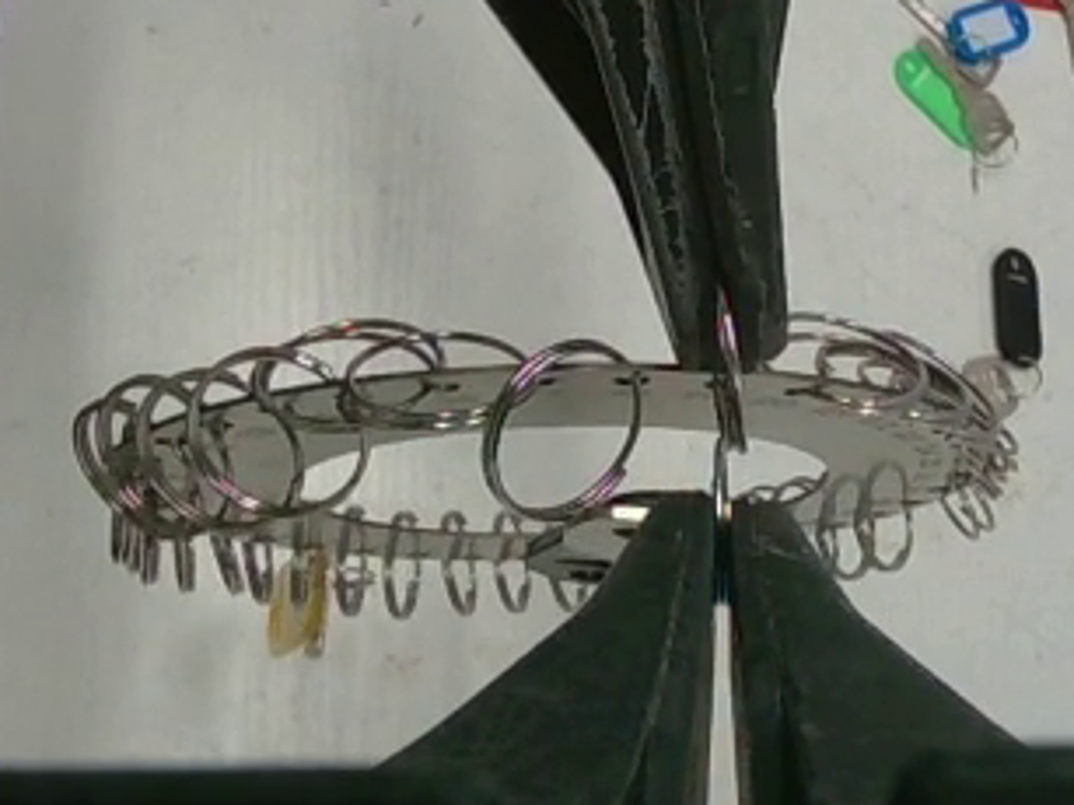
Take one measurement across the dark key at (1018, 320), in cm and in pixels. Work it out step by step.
Real size ≈ 4.7 cm
Edge pixels: (1018, 250), (1018, 365)
Apparent size = 365 − 250 = 115 px
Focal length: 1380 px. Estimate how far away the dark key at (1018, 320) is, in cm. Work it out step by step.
Depth = focal length × real size ÷ apparent size = 1380 × 4.7 ÷ 115 = 56.4 cm
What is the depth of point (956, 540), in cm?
49.9
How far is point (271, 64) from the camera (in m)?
0.428
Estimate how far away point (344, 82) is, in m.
0.438
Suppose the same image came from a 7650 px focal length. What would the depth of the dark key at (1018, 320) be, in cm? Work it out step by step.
Depth = focal length × real size ÷ apparent size = 7650 × 4.7 ÷ 115 = 312.7 cm
